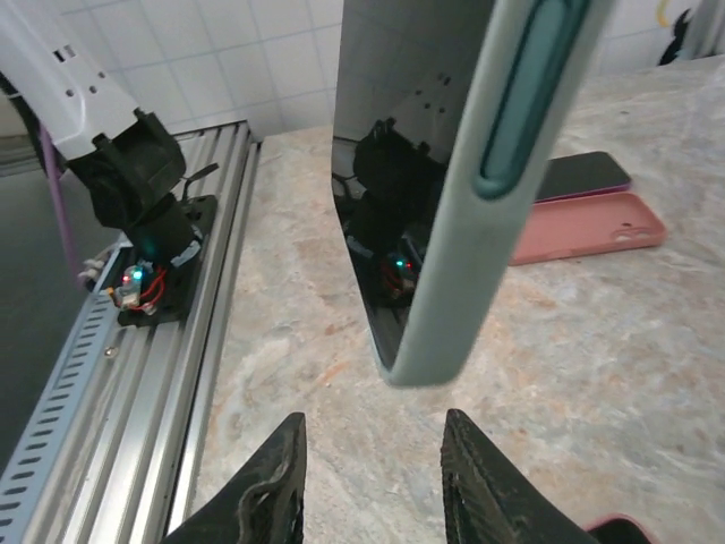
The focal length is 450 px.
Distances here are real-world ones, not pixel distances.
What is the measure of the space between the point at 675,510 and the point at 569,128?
1.472 feet

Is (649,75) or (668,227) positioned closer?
(668,227)

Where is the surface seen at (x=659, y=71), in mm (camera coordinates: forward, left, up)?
(629, -421, 288)

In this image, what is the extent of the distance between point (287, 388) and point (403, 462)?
10.9cm

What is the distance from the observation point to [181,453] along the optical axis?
12.90 inches

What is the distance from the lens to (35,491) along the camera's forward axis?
0.321m

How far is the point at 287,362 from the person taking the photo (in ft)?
1.206

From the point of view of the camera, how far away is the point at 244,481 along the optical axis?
6.5cm

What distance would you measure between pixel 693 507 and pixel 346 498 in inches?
8.00

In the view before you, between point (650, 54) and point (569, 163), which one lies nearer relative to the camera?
point (569, 163)

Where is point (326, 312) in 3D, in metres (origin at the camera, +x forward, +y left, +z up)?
(0.400, 0.036, -0.036)

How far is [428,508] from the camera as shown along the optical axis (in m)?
0.272

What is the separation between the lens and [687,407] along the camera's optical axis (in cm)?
29.1

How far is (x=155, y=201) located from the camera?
0.404 m

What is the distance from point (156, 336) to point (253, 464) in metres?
0.385

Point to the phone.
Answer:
(397, 113)

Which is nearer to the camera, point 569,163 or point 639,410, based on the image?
point 639,410

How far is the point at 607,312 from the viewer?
353 millimetres
